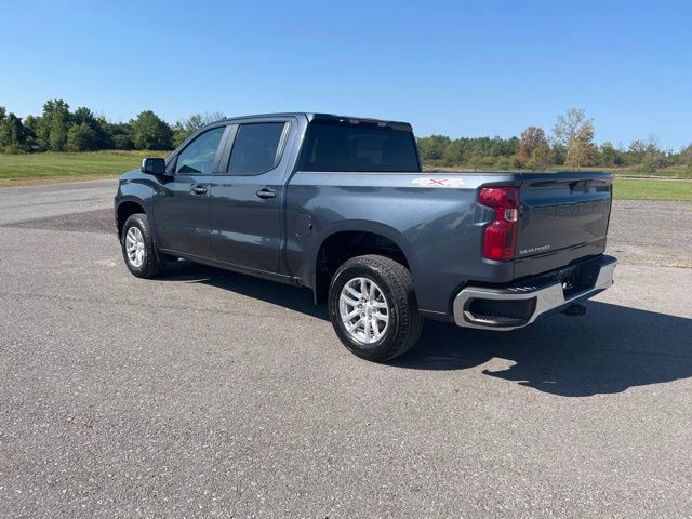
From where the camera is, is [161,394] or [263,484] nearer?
[263,484]

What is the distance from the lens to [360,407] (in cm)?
338

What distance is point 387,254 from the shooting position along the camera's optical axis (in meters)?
4.34

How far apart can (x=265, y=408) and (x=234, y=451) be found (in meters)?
0.52

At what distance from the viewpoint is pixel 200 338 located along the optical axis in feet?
15.0

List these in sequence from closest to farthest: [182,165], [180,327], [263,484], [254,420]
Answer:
1. [263,484]
2. [254,420]
3. [180,327]
4. [182,165]

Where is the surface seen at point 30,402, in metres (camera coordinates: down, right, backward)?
(0.91, -1.99, -3.33)

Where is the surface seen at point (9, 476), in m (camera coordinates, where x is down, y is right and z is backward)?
(1.06, -1.64, -2.57)

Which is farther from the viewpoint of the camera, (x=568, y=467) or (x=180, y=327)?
(x=180, y=327)

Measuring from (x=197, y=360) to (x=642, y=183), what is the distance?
4611 cm

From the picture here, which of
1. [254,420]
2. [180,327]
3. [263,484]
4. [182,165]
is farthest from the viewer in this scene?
[182,165]

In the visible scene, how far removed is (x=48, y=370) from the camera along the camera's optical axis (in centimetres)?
383

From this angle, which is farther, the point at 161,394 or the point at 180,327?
the point at 180,327

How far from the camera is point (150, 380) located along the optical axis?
12.2 feet

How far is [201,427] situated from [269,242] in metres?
2.07

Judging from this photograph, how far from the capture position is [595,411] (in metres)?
3.37

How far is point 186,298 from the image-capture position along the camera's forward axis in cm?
580

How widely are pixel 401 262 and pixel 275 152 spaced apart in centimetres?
159

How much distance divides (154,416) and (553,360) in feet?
9.85

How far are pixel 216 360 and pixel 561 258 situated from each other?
8.99ft

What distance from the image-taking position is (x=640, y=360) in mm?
4227

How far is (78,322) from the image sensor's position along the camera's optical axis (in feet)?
16.1

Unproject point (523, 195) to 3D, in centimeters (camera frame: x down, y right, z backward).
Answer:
(-42, 116, -342)
